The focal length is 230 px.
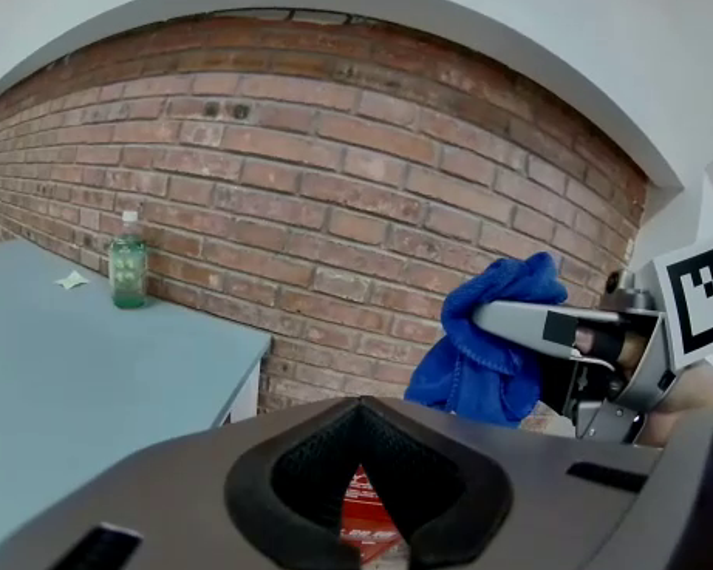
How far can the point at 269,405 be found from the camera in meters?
0.563

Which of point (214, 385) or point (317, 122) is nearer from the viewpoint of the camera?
point (214, 385)

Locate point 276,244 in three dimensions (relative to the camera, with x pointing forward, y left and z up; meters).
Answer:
(0.451, 0.161, 0.080)

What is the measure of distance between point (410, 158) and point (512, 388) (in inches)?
16.28

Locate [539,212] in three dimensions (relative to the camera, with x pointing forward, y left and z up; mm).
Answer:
(430, -406, 164)

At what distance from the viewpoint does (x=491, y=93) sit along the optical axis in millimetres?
365

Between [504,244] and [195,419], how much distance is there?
2.052 feet

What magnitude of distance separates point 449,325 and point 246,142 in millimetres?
481

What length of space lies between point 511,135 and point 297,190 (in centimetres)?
45.9

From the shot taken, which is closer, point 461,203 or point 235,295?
point 461,203

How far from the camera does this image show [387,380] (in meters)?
0.538

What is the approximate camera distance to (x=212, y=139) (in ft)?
1.289

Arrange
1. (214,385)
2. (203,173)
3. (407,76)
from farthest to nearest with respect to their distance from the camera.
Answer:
(203,173), (407,76), (214,385)

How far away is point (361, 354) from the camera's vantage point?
0.517m

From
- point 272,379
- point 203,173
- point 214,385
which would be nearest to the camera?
point 214,385

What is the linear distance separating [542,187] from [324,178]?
473 millimetres

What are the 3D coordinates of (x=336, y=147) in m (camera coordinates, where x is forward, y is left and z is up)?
(0.403, 0.039, 0.260)

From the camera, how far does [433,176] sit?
417mm

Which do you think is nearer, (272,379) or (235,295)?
(235,295)

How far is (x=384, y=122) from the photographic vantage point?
15.37 inches

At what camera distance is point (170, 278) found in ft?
1.544

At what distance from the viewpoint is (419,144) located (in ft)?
1.313

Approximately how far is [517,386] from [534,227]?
1.478ft
